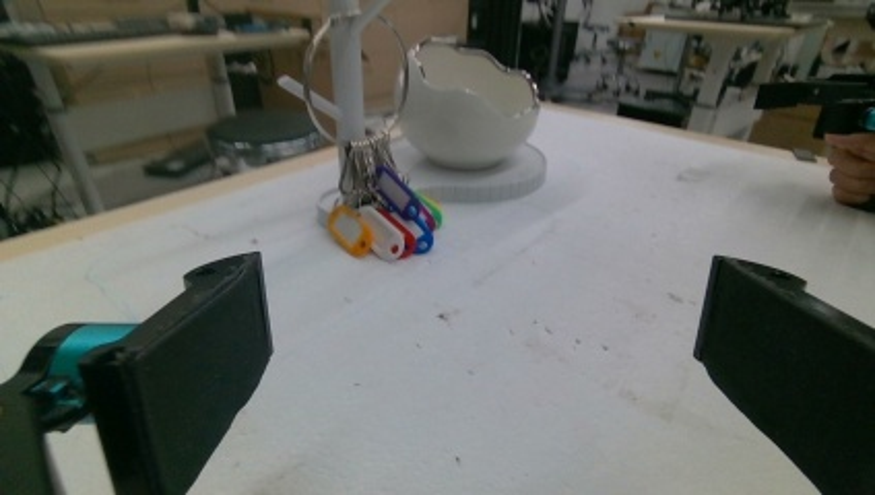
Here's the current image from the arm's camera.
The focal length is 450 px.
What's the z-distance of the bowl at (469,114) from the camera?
The camera is 36.5 cm from the bowl at (469,114).
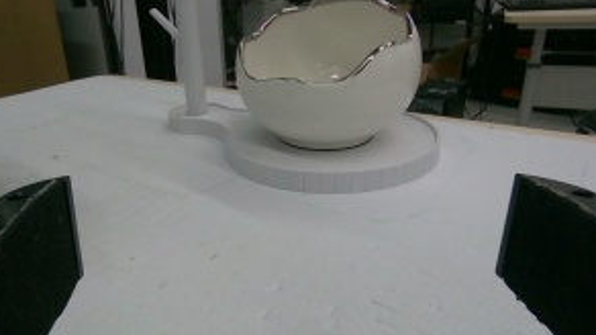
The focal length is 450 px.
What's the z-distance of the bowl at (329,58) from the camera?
The camera is 35.7 cm from the bowl at (329,58).
